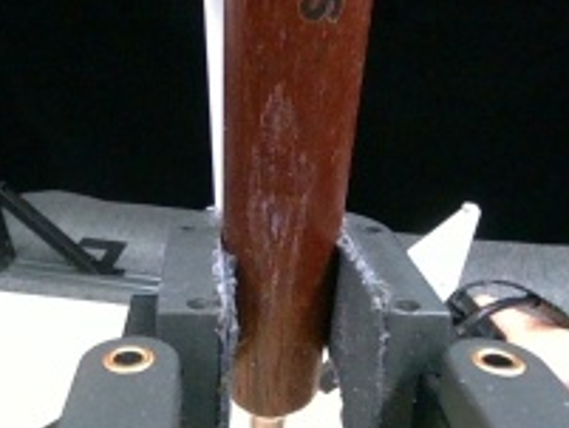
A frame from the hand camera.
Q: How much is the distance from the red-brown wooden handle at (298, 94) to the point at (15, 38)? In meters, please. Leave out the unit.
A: 1.53
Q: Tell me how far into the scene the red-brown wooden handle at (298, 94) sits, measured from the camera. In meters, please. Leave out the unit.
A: 0.08
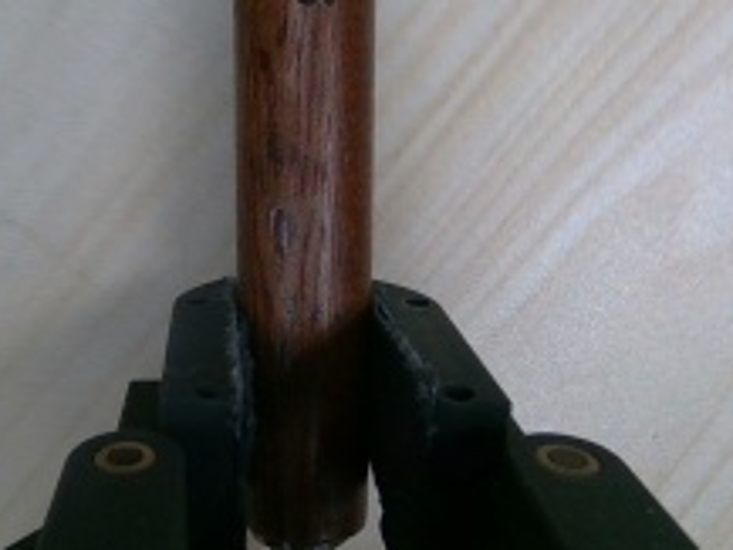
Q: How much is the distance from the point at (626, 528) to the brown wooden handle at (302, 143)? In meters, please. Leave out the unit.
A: 0.05
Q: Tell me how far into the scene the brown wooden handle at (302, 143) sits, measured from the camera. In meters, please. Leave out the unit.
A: 0.08
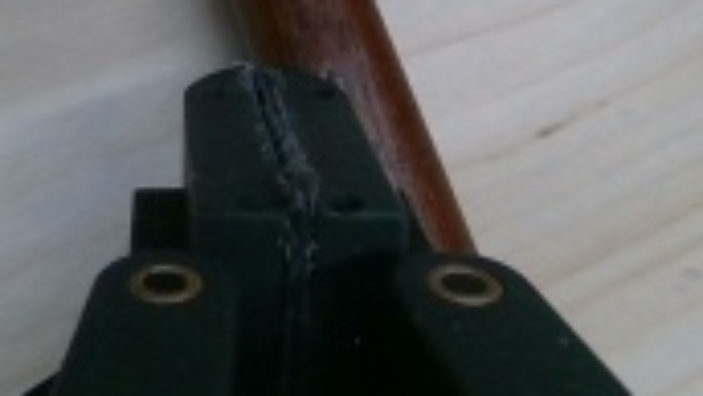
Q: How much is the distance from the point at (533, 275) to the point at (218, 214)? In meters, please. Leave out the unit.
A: 0.06
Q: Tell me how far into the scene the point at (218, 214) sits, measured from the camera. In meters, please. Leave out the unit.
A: 0.08
